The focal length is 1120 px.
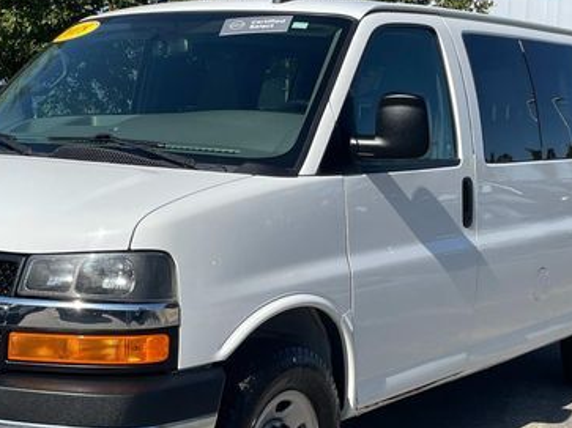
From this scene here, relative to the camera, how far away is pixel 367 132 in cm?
455

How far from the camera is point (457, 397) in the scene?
6850 mm

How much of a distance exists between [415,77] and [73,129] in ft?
5.02

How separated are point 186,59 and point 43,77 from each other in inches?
30.7

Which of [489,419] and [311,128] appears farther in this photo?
[489,419]

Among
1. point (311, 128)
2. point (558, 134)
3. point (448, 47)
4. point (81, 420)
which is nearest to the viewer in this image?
point (81, 420)

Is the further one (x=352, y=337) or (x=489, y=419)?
(x=489, y=419)

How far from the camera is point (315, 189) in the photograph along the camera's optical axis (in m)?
4.22

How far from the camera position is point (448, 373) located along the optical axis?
5.19 m

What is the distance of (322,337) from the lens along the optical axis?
435 centimetres

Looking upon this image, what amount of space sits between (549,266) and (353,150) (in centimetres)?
203

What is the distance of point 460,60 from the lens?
17.6 feet

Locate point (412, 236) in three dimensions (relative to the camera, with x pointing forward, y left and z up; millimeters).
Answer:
(4805, -537, -98)

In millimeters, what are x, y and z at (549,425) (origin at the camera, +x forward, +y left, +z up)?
(6285, -1474, -1188)

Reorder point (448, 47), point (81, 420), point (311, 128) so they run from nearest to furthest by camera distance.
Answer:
point (81, 420) → point (311, 128) → point (448, 47)

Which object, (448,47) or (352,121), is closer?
(352,121)

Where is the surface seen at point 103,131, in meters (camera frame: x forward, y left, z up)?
(4.57, 0.75, 0.34)

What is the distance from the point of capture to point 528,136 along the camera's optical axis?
5885mm

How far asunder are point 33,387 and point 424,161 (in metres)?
2.14

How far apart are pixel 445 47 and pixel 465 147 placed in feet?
1.54

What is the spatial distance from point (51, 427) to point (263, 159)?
1.31 m

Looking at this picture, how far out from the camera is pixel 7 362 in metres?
3.59

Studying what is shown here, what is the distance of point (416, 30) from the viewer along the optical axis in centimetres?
511
